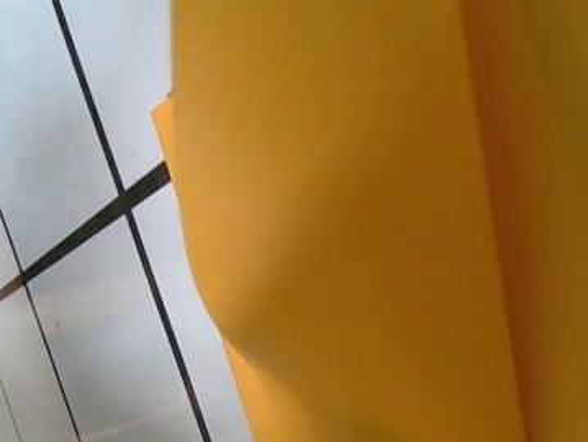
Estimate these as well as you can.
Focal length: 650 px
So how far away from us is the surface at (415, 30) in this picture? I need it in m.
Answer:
Along the camera's viewing axis, the surface at (415, 30) is 0.062 m out.
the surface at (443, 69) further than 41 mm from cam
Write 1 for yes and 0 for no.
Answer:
1
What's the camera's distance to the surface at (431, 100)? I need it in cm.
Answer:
In camera coordinates, the surface at (431, 100) has a depth of 6.4 cm.
